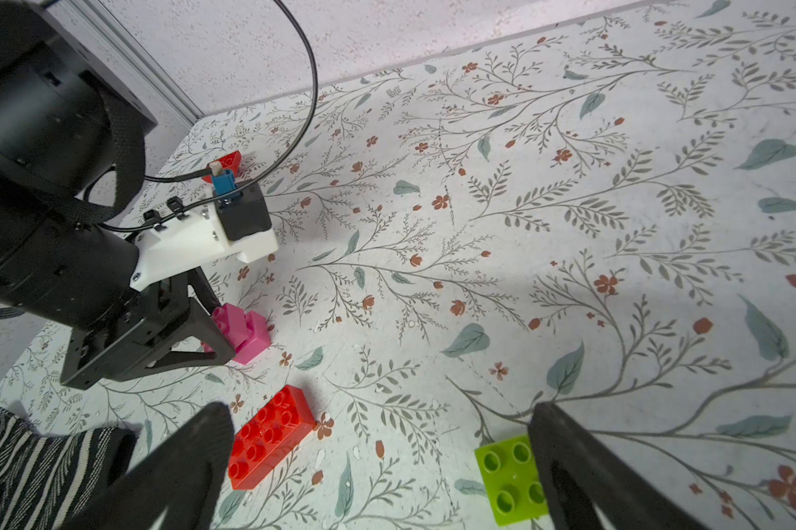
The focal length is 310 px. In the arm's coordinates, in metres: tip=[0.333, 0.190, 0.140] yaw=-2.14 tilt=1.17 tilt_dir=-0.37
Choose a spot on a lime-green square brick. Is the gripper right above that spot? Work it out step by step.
Lime-green square brick: at (504, 458)
Where the gripper would land: (472, 463)
Offset right in the image ≈ 0.021 m
Offset up in the image ≈ 0.000 m
Image right, in the arm's axes = (cos(yaw), sin(yaw)) = (cos(-2.14), sin(-2.14)) = (-0.539, -0.842)
Image up, in the arm's axes = (-sin(yaw), cos(yaw)) = (0.842, -0.539)
Move = offset right × image right + offset up × image up = 0.021 × (-0.539, -0.842) + 0.000 × (0.842, -0.539) = (-0.011, -0.018) m
Target = tip + move = (0.333, 0.190) + (-0.011, -0.018) = (0.322, 0.172) m
Distance to move = √((-0.011)² + (-0.018)²) = 0.021 m
Lined up (within 0.02 m)? 0.021 ≥ 0.02, so no
